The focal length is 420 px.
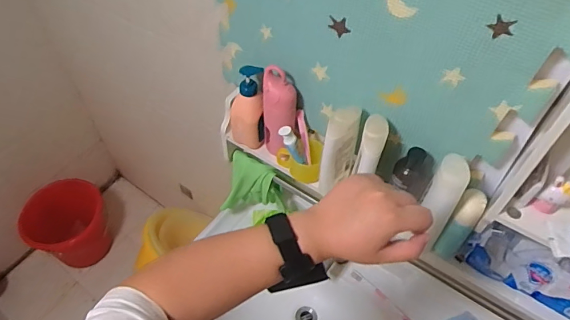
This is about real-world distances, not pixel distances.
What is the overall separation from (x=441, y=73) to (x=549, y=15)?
15.1 centimetres

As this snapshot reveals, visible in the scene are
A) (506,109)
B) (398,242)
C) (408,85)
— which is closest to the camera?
(398,242)

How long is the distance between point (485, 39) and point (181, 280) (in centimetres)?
46.5

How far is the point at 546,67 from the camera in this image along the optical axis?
0.56 meters

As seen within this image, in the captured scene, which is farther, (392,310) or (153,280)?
(392,310)

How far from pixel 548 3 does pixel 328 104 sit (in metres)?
0.39

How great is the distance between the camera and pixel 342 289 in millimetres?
1132

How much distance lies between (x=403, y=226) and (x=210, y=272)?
0.636ft

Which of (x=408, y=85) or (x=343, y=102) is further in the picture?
(x=343, y=102)

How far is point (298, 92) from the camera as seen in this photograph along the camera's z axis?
83.4 cm

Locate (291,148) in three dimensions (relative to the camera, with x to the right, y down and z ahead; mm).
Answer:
(11, -24, 830)

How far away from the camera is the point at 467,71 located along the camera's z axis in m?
0.59

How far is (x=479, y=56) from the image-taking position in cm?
56.9

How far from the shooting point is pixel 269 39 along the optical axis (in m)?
0.79

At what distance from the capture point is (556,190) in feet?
1.95

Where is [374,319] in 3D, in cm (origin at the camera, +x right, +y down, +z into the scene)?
(22.9, 41.5, 110.8)

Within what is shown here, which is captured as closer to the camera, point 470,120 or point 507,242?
point 470,120

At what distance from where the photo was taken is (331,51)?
711 mm

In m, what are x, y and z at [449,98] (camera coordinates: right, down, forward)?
(0.241, -0.091, 0.641)

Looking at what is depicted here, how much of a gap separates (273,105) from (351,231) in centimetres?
44.1

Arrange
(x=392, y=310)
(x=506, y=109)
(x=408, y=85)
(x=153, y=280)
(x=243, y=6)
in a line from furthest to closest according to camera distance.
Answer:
1. (x=392, y=310)
2. (x=243, y=6)
3. (x=408, y=85)
4. (x=506, y=109)
5. (x=153, y=280)

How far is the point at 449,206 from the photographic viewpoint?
2.173 feet

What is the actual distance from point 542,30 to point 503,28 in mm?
40
